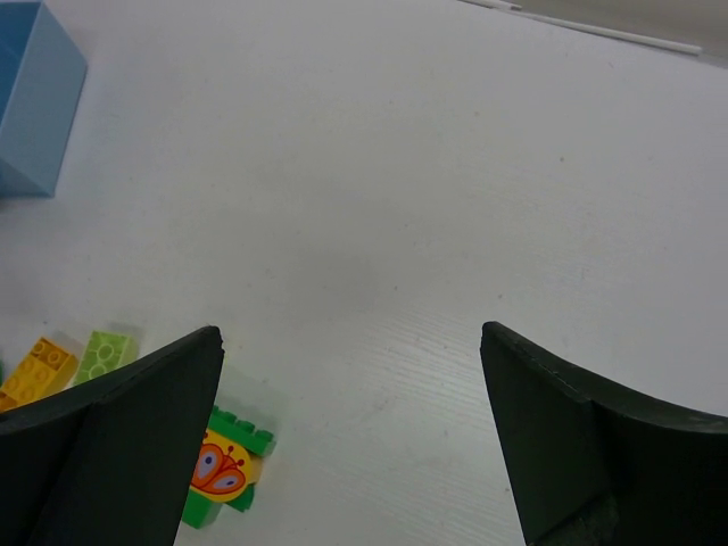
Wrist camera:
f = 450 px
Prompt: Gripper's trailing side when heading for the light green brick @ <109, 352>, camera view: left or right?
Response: Right

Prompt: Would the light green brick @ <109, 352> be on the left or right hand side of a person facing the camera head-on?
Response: Right

